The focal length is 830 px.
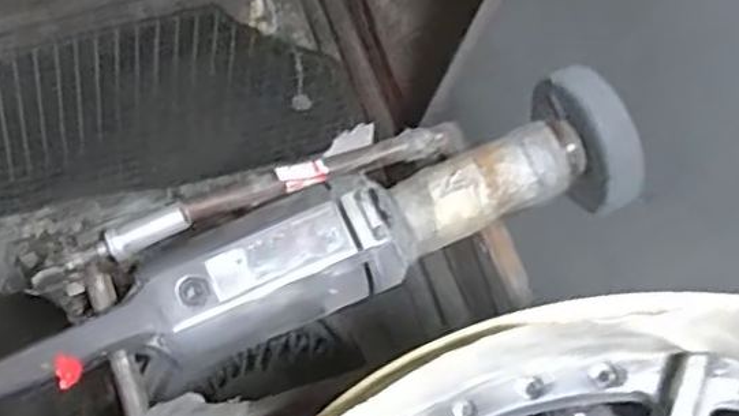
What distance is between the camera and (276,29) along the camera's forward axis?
5.048ft

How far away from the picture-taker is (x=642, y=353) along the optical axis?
0.488 meters

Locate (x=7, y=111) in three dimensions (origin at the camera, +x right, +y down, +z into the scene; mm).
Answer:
(-635, -175, 1384)

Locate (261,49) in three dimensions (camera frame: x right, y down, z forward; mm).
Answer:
(-201, -287, 1528)

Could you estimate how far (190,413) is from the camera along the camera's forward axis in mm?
605

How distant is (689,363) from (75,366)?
38.3cm

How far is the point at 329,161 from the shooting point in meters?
0.707

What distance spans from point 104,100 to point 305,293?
98.6cm

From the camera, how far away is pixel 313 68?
1.523m

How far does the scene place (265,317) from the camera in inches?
23.58

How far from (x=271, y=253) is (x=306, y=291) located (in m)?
0.038

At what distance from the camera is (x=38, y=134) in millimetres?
1397

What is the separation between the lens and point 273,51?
152.7 cm

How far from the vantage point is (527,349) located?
0.457 m

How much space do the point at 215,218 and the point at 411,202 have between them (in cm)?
15.7

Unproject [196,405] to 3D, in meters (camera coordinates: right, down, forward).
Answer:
(-0.132, 0.152, 0.614)
